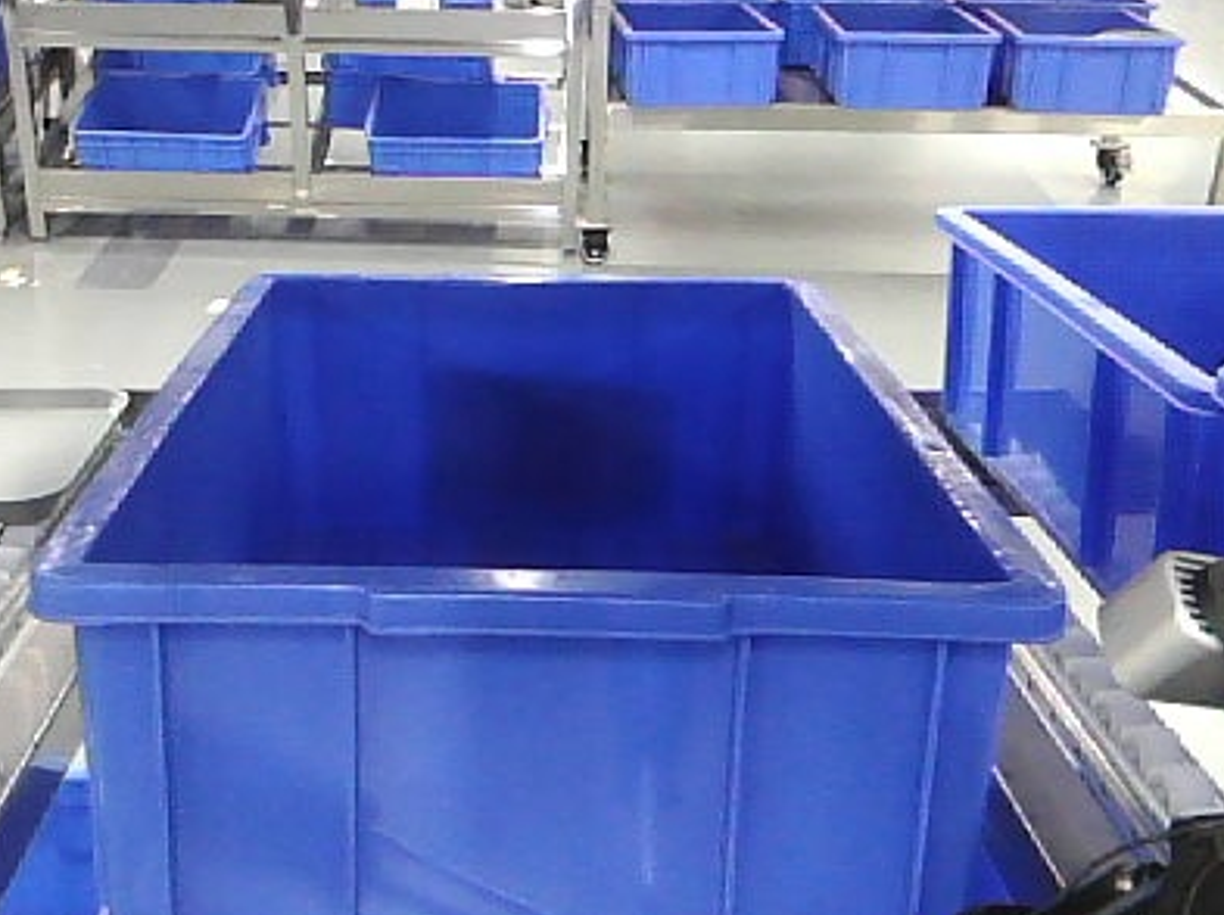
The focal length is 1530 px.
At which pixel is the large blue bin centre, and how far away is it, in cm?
(428, 617), 50.9 cm
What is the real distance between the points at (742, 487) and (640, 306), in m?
0.134
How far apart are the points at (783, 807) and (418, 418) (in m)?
0.471
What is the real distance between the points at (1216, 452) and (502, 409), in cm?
41.6
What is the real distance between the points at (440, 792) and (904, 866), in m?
0.172
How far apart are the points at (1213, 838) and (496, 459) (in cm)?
68.1
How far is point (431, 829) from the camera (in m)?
0.557
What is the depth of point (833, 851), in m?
0.559
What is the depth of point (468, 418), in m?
0.975
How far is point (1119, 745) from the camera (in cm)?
78.0
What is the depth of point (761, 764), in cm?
54.6
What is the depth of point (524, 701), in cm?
54.3
